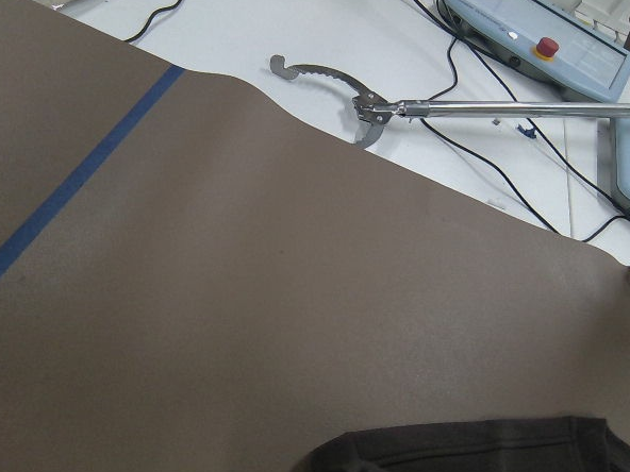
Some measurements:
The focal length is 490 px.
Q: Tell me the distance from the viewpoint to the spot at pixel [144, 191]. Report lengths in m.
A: The spot at pixel [144, 191] has a depth from the camera of 0.285 metres.
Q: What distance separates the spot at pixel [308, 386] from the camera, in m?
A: The spot at pixel [308, 386] lies at roughly 0.246 metres from the camera.
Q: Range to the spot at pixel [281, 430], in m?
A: The depth of the spot at pixel [281, 430] is 0.230 metres.
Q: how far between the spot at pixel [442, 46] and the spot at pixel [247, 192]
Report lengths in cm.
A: The actual distance between the spot at pixel [442, 46] and the spot at pixel [247, 192] is close to 52.4 centimetres.
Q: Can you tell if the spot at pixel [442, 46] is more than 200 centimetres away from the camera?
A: no
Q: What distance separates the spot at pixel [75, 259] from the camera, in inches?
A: Seen from the camera, the spot at pixel [75, 259] lies at a depth of 9.8 inches.
